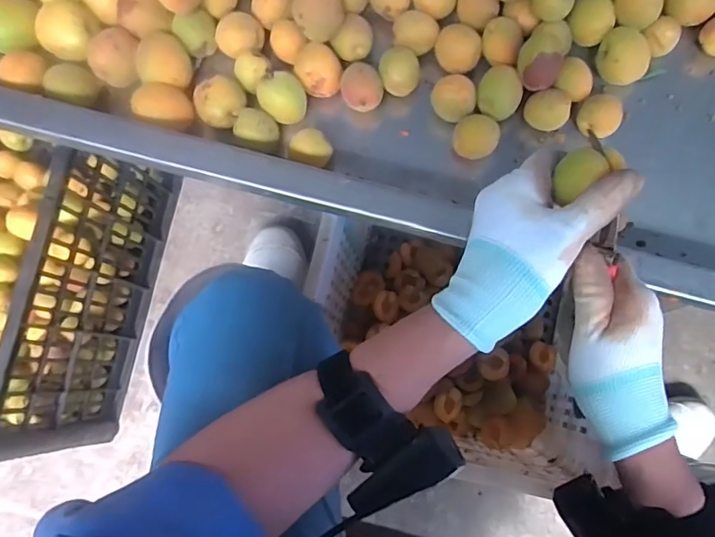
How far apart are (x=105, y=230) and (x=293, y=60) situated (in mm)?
431

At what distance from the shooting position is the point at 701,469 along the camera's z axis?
1.547ft

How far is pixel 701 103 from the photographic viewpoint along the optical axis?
1.460 ft

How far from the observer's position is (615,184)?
0.295m

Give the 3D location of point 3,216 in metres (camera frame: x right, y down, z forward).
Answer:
(-0.490, -0.068, 0.825)

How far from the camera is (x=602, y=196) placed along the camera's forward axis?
295mm

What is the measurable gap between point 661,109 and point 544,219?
0.242 m

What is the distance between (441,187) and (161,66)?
241 millimetres

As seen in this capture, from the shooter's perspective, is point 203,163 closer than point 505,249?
No

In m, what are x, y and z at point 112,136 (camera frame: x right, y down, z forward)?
(-0.183, -0.099, 0.444)

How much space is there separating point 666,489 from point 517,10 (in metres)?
0.387

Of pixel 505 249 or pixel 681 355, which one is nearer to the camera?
pixel 505 249

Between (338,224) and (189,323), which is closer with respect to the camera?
(189,323)

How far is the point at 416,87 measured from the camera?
0.473 m

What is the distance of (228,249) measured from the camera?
0.892 meters

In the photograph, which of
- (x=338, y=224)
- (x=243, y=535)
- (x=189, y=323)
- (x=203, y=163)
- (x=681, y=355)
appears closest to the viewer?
(x=243, y=535)

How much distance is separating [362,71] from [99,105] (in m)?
0.227

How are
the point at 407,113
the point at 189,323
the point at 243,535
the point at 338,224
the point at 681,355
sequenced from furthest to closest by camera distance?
the point at 681,355, the point at 338,224, the point at 407,113, the point at 189,323, the point at 243,535

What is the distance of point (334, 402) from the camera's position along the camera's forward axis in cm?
30.6

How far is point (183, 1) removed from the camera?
44.7cm

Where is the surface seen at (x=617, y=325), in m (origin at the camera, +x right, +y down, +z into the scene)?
(0.160, 0.035, 0.308)

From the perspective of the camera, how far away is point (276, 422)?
312mm

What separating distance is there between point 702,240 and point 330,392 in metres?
0.331
